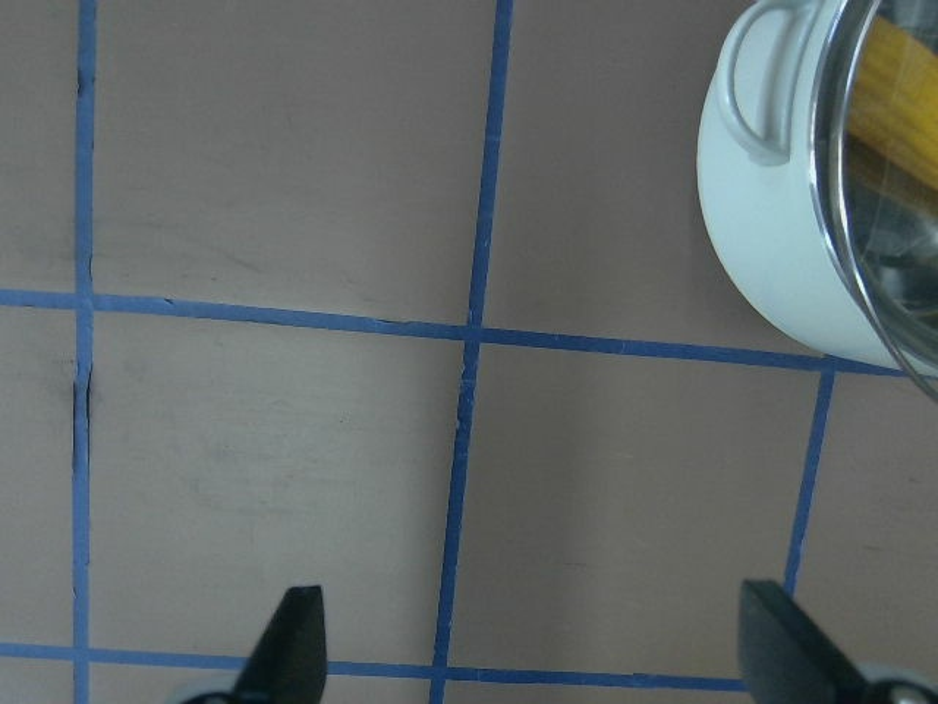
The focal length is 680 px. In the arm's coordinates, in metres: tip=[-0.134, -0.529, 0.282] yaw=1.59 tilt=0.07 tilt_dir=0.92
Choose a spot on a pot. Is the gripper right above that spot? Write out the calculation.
Pot: pixel (822, 231)
Where the gripper would land: (467, 378)
Offset right in the picture ≈ 0.146 m
Offset up in the picture ≈ 0.087 m
Picture right, in the arm's axes = (cos(yaw), sin(yaw)) = (cos(1.59), sin(1.59)) = (-0.019, 1.000)
Picture up, in the arm's axes = (-sin(yaw), cos(yaw)) = (-1.000, -0.019)
Move = offset right × picture right + offset up × picture up = 0.146 × (-0.019, 1.000) + 0.087 × (-1.000, -0.019) = (-0.090, 0.144) m
Target = tip + move = (-0.134, -0.529) + (-0.090, 0.144) = (-0.224, -0.385) m
Distance to move = √((-0.090)² + 0.144²) = 0.170 m
Lined up (within 0.02 m)? 0.170 ≥ 0.02, so no
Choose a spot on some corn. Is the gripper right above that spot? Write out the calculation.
Corn: pixel (894, 106)
Where the gripper would land: (467, 378)
Offset right in the picture ≈ 0.213 m
Offset up in the picture ≈ 0.150 m
Picture right, in the arm's axes = (cos(yaw), sin(yaw)) = (cos(1.59), sin(1.59)) = (-0.019, 1.000)
Picture up, in the arm's axes = (-sin(yaw), cos(yaw)) = (-1.000, -0.019)
Move = offset right × picture right + offset up × picture up = 0.213 × (-0.019, 1.000) + 0.150 × (-1.000, -0.019) = (-0.154, 0.210) m
Target = tip + move = (-0.134, -0.529) + (-0.154, 0.210) = (-0.288, -0.319) m
Distance to move = √((-0.154)² + 0.210²) = 0.260 m
Lined up (within 0.02 m)? 0.260 ≥ 0.02, so no
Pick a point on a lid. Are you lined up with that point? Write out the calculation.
Lid: pixel (877, 81)
Where the gripper would land: (467, 378)
Offset right in the picture ≈ 0.201 m
Offset up in the picture ≈ 0.162 m
Picture right, in the arm's axes = (cos(yaw), sin(yaw)) = (cos(1.59), sin(1.59)) = (-0.019, 1.000)
Picture up, in the arm's axes = (-sin(yaw), cos(yaw)) = (-1.000, -0.019)
Move = offset right × picture right + offset up × picture up = 0.201 × (-0.019, 1.000) + 0.162 × (-1.000, -0.019) = (-0.166, 0.198) m
Target = tip + move = (-0.134, -0.529) + (-0.166, 0.198) = (-0.300, -0.331) m
Distance to move = √((-0.166)² + 0.198²) = 0.258 m
Lined up (within 0.02 m)? 0.258 ≥ 0.02, so no
